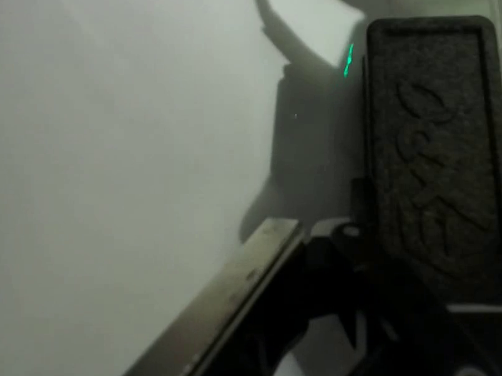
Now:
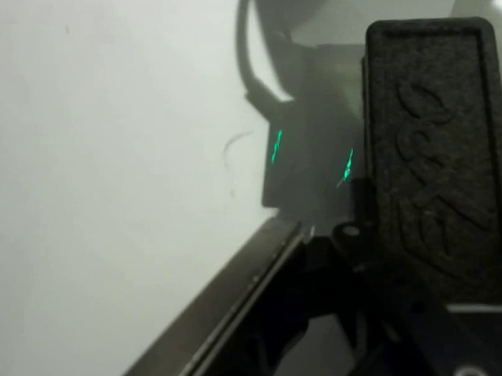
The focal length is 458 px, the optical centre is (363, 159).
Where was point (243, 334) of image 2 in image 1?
on the gripper
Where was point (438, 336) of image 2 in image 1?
on the gripper
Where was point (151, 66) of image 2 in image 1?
out of view
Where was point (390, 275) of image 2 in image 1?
on the gripper
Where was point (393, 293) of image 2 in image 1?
on the gripper
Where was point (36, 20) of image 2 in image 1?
out of view
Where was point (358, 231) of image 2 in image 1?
on the gripper
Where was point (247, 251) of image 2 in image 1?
on the gripper
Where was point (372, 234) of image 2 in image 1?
on the gripper
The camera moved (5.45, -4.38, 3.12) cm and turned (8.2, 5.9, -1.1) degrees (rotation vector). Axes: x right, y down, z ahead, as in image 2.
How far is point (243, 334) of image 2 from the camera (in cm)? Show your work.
Same point in image 1: it moves with the camera, so can't triangulate
Depth by eye ≈ 8.8 cm
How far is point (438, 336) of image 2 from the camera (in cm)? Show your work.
Same point in image 1: it moves with the camera, so can't triangulate
Depth by eye ≈ 7.7 cm
